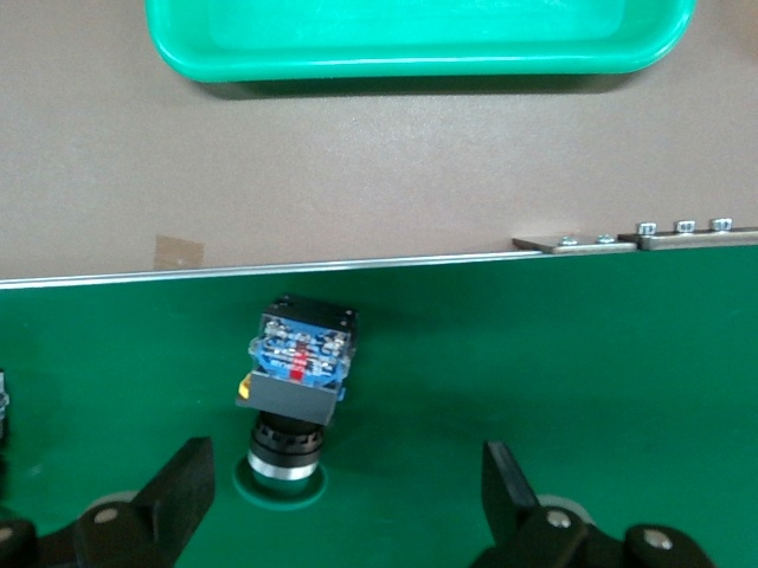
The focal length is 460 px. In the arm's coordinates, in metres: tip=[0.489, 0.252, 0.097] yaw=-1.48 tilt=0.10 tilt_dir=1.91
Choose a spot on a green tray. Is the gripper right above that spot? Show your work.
Green tray: at (211, 40)
Where the gripper would land: (363, 414)
Offset right in the image ~ -0.085 m
Offset up in the image ~ 0.176 m
Image right, in the arm's axes = (cos(yaw), sin(yaw)) = (cos(-1.48), sin(-1.48)) = (0.091, -0.996)
Image up, in the arm's axes = (-sin(yaw), cos(yaw)) = (0.996, 0.091)
Move = offset right * image right + offset up * image up = -0.085 * (0.091, -0.996) + 0.176 * (0.996, 0.091) = (0.168, 0.101) m
New position = tip + move = (0.489, 0.252) + (0.168, 0.101) = (0.657, 0.353) m
Distance to move = sqrt(0.168**2 + 0.101**2) = 0.196 m
Lined up (within 0.02 m)? 0.196 >= 0.02, so no
